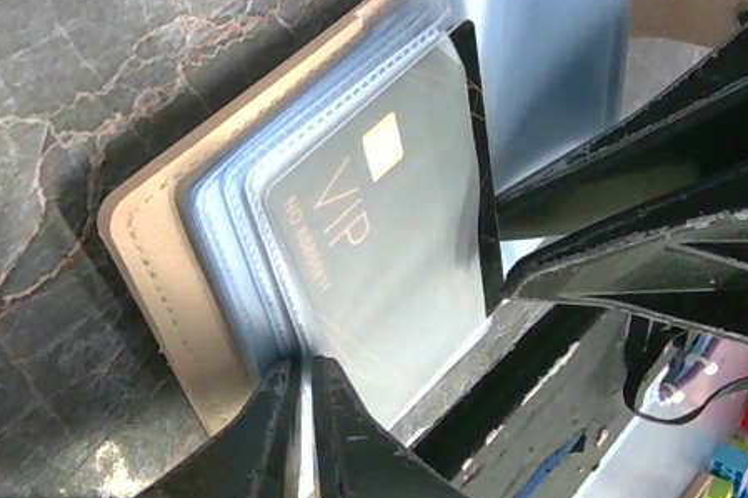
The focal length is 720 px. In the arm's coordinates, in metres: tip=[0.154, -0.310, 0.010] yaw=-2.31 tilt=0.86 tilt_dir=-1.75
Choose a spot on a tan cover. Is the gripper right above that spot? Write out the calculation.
Tan cover: at (140, 220)
Where the gripper would land: (278, 361)
Error right in the picture ≈ -0.034 m
Error up in the picture ≈ 0.045 m
Picture right, in the arm's axes = (cos(yaw), sin(yaw)) = (cos(-2.31), sin(-2.31)) = (-0.674, -0.739)
Picture up, in the arm's axes = (-sin(yaw), cos(yaw)) = (0.739, -0.674)
Move = error right × picture right + error up × picture up = -0.034 × (-0.674, -0.739) + 0.045 × (0.739, -0.674) = (0.056, -0.005) m
New position = tip + move = (0.154, -0.310) + (0.056, -0.005) = (0.210, -0.315) m
Length of the move = √(0.056² + (-0.005)²) = 0.056 m
Lined up (within 0.02 m)? 0.056 ≥ 0.02, so no
